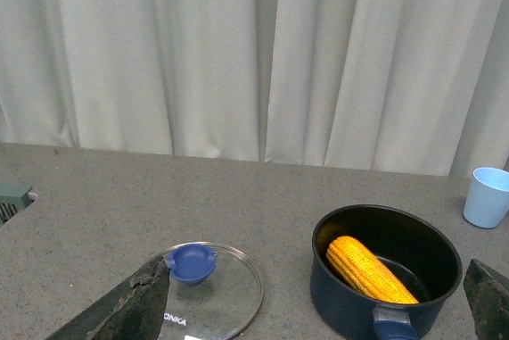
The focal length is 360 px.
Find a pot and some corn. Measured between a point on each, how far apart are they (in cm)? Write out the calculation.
Pot: at (417, 252), depth ≈ 46.0 cm
Corn: at (354, 261), depth ≈ 42.3 cm
Offset in the image plane ≈ 9.0 cm
Depth offset = 46.0 - 42.3 = 3.7 cm
Straight-line distance = √(offset in the image plane² + depth offset²) = √(9.0² + 3.7²) = 9.7 cm
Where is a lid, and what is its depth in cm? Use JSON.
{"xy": [211, 306], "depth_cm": 42.0}
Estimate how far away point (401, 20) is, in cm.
59.3
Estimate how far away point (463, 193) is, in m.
0.69
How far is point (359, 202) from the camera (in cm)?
64.4
